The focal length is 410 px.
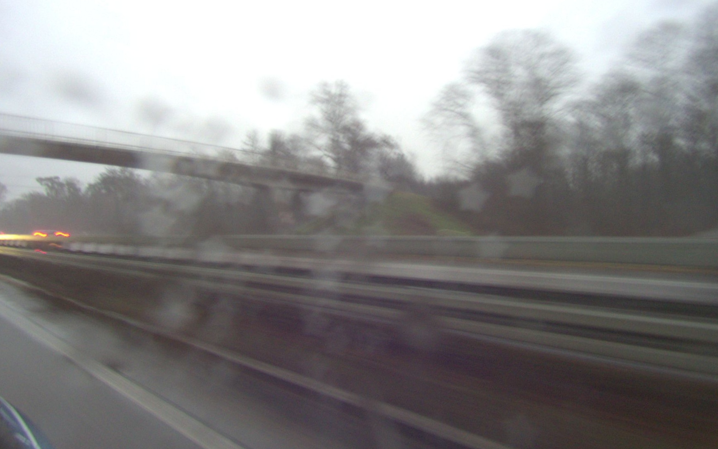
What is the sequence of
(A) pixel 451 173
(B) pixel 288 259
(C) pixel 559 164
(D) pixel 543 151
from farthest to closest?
(C) pixel 559 164 → (A) pixel 451 173 → (D) pixel 543 151 → (B) pixel 288 259

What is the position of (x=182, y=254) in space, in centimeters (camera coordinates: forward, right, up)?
(768, -333, -55)

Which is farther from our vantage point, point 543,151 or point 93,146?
point 543,151

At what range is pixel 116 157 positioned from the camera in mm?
22320

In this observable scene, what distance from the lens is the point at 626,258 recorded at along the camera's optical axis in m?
2.98

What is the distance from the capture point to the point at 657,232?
2.94m

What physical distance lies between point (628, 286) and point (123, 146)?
91.4 feet

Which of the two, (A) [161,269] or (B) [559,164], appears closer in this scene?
(A) [161,269]

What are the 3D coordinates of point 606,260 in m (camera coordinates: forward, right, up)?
(3.09, 1.85, -0.26)

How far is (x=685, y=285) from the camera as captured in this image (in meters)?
3.04

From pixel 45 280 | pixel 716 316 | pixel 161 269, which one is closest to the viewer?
pixel 716 316

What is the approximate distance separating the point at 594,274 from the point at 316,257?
2984mm

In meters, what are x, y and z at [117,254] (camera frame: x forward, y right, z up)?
(10.79, -6.43, -0.78)

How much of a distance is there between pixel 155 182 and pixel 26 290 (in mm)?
9780

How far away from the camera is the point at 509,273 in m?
3.69

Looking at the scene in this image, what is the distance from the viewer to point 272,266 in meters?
6.14

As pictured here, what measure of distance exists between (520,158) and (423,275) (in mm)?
35470

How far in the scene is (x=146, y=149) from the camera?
85.8 ft

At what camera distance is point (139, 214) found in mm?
8415

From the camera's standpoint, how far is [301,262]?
17.5 feet

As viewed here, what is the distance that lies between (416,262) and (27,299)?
9.71 meters

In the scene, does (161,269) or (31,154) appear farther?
(31,154)

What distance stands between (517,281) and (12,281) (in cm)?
1400
